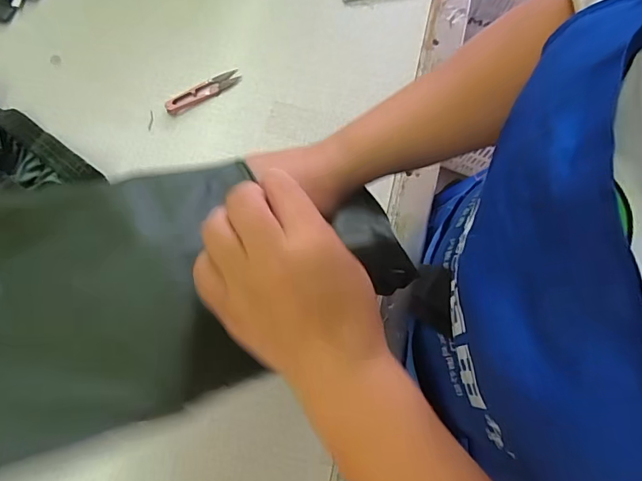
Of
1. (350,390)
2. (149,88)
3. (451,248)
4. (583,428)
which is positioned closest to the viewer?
(583,428)

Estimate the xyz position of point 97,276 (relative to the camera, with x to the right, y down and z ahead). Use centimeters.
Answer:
(-13.9, 2.3, 25.8)

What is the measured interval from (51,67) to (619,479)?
68.2 centimetres

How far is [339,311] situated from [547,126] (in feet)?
0.409

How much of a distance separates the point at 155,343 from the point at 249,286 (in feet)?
0.247

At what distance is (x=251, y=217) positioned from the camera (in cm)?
22.4

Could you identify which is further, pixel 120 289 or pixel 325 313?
pixel 120 289

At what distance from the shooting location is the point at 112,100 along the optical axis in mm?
551

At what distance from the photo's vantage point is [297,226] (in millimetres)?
225

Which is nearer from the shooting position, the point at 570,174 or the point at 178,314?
the point at 570,174

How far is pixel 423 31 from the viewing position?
606 millimetres

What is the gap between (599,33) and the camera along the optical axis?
204mm

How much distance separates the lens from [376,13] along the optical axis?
0.610 m

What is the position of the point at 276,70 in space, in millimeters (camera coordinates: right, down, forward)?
(-61, -220, 580)

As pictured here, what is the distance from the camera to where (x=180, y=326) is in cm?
25.3

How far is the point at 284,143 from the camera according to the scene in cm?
54.3

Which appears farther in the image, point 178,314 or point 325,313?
point 178,314

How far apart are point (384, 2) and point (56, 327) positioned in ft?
1.890

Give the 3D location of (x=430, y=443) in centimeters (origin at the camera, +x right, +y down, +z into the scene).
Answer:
(5.8, 11.0, 23.6)

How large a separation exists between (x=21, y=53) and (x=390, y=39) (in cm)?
48.5

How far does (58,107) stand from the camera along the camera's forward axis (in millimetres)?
540

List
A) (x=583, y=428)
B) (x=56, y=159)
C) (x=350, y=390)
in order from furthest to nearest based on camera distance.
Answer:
1. (x=56, y=159)
2. (x=350, y=390)
3. (x=583, y=428)

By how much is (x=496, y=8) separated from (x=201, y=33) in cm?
131.4
